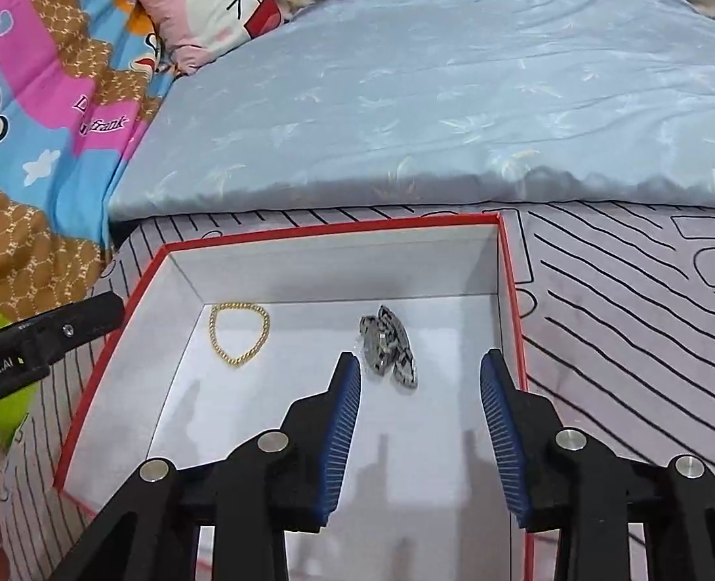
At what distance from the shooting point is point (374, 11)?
0.736 m

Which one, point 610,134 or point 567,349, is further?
point 610,134

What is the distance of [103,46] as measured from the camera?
54.3cm

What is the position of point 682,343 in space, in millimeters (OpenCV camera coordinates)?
(189, 36, 182)

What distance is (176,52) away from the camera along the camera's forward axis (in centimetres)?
70.8

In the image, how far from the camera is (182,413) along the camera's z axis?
24.7 centimetres

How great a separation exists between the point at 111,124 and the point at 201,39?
0.363 m

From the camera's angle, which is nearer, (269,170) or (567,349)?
(567,349)

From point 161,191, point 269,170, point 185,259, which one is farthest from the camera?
point 161,191

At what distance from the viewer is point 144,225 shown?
424mm

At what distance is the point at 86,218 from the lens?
41.3 cm

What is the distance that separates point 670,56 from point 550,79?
0.849 ft

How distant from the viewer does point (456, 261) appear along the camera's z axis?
23.3 cm

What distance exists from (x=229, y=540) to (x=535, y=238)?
270mm

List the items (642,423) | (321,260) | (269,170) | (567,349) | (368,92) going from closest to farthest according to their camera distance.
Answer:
(642,423)
(567,349)
(321,260)
(269,170)
(368,92)

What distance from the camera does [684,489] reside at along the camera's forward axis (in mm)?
51

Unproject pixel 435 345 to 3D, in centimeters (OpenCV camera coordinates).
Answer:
(4.6, 3.3, 23.6)

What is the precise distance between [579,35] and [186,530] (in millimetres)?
702

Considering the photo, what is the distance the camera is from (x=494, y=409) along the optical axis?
101mm

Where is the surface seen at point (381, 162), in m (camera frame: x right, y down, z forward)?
(0.018, -0.103, 0.319)

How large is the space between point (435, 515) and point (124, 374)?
0.651 feet

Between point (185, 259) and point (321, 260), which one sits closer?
point (321, 260)

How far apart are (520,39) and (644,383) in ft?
1.741
